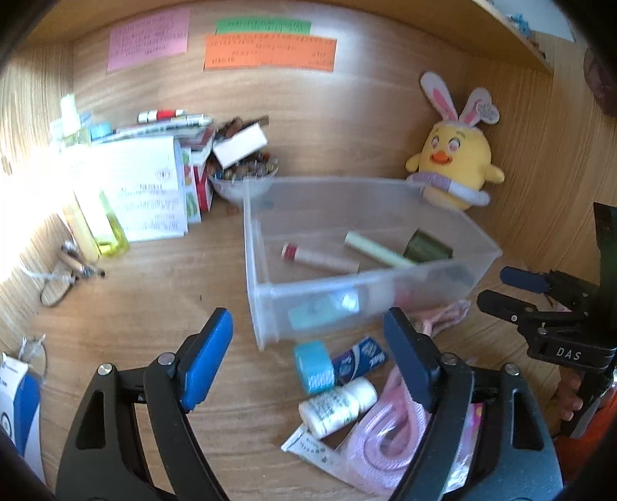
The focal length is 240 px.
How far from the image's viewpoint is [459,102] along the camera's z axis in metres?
0.373

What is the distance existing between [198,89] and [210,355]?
1.232ft

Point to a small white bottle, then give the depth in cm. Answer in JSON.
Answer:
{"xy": [339, 405], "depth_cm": 12.8}

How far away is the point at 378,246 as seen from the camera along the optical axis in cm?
27.5

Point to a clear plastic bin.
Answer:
(266, 270)

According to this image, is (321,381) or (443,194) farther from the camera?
(443,194)

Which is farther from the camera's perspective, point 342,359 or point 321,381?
point 342,359

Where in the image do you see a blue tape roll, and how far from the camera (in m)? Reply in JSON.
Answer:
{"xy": [313, 366], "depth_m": 0.142}

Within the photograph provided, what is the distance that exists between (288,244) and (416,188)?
7.75 inches

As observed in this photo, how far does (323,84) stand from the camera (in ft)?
1.064

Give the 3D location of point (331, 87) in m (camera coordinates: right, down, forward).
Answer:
(0.036, -0.273, 0.330)

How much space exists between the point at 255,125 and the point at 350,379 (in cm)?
31.8

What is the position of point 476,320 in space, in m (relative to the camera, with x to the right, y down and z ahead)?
(0.191, 0.080, 0.216)

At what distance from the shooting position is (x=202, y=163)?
10.52 inches

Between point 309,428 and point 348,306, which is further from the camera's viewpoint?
point 348,306

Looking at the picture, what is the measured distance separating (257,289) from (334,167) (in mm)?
354

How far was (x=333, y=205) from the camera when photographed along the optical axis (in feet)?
0.960

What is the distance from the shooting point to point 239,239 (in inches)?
11.40

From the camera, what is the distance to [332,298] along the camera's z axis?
0.522 feet

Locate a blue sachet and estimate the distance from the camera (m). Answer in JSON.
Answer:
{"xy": [361, 358], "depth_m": 0.176}

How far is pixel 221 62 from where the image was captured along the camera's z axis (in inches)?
10.20
